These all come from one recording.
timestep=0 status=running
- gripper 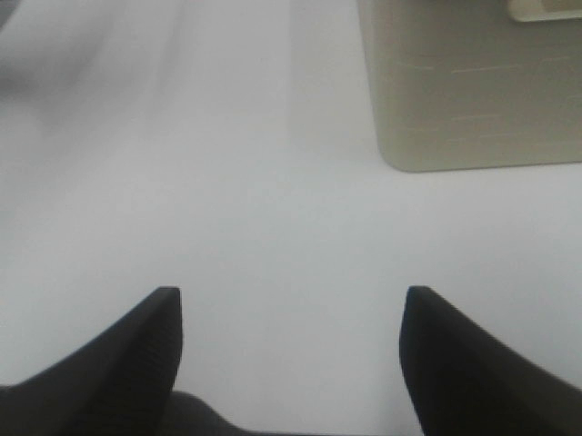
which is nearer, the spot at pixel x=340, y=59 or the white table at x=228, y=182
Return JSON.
{"estimate": "white table at x=228, y=182"}
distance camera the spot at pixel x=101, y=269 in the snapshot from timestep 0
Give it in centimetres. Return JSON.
{"estimate_cm": 40.5}
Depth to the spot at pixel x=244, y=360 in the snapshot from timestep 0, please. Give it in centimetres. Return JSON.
{"estimate_cm": 35.0}
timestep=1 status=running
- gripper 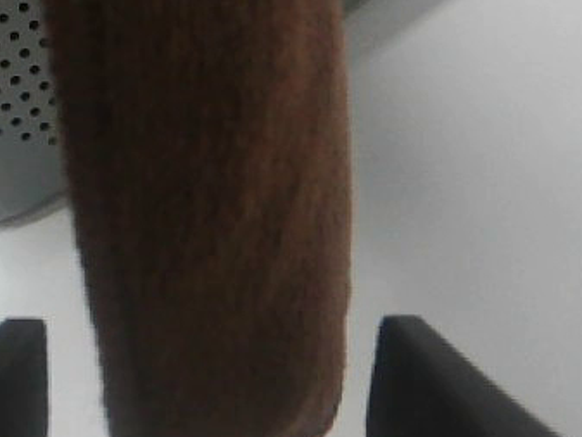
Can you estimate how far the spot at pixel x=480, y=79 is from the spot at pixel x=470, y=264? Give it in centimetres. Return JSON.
{"estimate_cm": 10.5}
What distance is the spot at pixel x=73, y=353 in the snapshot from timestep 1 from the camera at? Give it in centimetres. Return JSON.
{"estimate_cm": 37.5}
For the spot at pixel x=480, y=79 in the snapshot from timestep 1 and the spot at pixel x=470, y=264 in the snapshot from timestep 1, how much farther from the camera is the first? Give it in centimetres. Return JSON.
{"estimate_cm": 6.2}
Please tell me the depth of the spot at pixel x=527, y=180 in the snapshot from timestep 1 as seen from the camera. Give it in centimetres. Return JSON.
{"estimate_cm": 36.6}
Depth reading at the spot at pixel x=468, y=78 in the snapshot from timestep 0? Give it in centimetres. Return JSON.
{"estimate_cm": 32.0}
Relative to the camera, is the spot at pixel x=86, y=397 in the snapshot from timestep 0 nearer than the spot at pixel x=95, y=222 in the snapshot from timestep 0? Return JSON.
{"estimate": true}
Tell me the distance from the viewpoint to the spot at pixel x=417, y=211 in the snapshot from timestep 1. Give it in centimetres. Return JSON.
{"estimate_cm": 37.1}
